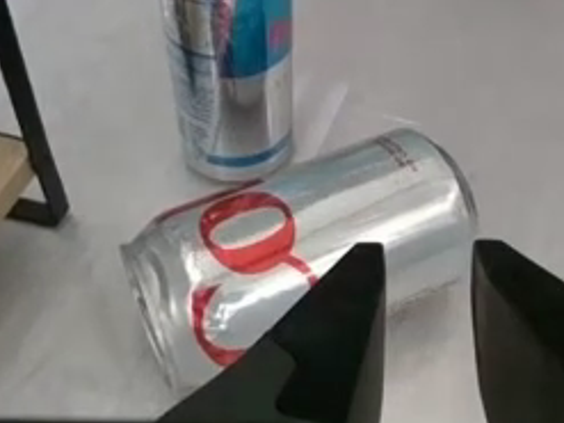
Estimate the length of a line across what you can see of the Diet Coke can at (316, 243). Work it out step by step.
Actual span ≈ 12.2 cm
Edge pixels: (141, 314), (466, 184)
Span in the image = √((466 − 141)² + (314 − 184)²) = 350 px
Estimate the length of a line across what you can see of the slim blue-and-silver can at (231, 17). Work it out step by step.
Actual span ≈ 4.9 cm
Edge pixels: (163, 17), (291, 17)
Span in the image = 291 − 163 = 128 px
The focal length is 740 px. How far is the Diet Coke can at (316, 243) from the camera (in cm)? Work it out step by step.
Depth = focal length × actual span ÷ span in the image = 740 × 12.2 ÷ 350 = 25.8 cm
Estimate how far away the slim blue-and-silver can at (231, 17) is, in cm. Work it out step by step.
Depth = focal length × actual span ÷ span in the image = 740 × 4.9 ÷ 128 = 28.3 cm
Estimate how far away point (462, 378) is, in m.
0.287
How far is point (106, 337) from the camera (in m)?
0.290
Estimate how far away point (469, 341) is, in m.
0.298
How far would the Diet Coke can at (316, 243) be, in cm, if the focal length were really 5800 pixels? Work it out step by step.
Depth = focal length × actual span ÷ span in the image = 5800 × 12.2 ÷ 350 = 202.2 cm
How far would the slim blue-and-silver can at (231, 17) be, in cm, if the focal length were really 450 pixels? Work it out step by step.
Depth = focal length × actual span ÷ span in the image = 450 × 4.9 ÷ 128 = 17.2 cm
